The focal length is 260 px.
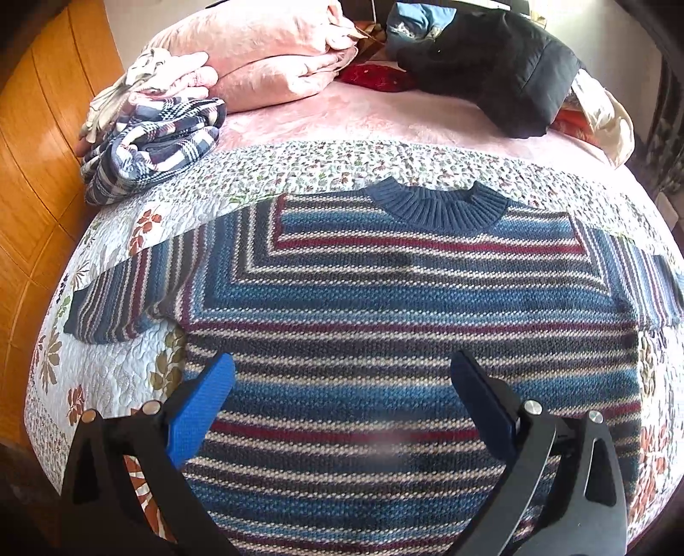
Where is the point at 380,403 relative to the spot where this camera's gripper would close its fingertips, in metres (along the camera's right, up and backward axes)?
(0.030, -0.061, -0.059)

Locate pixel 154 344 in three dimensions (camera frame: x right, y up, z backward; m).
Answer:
(-0.216, -0.072, -0.241)

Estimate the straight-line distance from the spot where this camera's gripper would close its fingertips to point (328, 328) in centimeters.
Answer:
9.7

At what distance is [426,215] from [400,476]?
26.5 centimetres

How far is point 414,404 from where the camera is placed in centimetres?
18.7

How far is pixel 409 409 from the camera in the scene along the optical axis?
0.186m

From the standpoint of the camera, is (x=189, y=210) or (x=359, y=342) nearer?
(x=359, y=342)

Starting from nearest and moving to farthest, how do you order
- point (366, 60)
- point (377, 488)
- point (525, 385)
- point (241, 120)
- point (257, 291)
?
point (377, 488)
point (525, 385)
point (257, 291)
point (241, 120)
point (366, 60)

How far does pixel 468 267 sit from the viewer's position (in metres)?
0.248

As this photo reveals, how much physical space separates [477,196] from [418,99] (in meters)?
0.448

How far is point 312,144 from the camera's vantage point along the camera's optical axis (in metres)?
0.423

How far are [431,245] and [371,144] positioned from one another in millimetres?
244

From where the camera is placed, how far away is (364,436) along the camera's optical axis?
0.177 meters

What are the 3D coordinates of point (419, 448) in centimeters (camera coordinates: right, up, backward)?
(5.9, -12.9, -16.8)

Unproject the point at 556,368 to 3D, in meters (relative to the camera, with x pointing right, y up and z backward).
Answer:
(0.206, -0.083, -0.179)

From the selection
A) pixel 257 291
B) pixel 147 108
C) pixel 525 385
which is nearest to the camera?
pixel 525 385

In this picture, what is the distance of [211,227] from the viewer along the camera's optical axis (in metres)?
0.315

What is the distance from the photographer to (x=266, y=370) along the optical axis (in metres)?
0.209

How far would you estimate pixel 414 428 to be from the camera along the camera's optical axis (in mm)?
177

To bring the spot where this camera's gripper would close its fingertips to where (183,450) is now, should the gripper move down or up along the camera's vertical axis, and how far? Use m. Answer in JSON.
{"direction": "down", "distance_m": 0.020}

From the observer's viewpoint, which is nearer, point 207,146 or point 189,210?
point 189,210

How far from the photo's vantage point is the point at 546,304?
0.706 feet

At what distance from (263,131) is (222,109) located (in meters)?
0.113

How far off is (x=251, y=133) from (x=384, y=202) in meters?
0.405

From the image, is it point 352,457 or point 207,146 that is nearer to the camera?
point 352,457

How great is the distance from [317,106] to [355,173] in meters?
0.347

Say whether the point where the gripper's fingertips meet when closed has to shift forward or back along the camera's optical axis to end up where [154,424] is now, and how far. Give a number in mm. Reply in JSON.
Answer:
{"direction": "back", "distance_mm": 73}
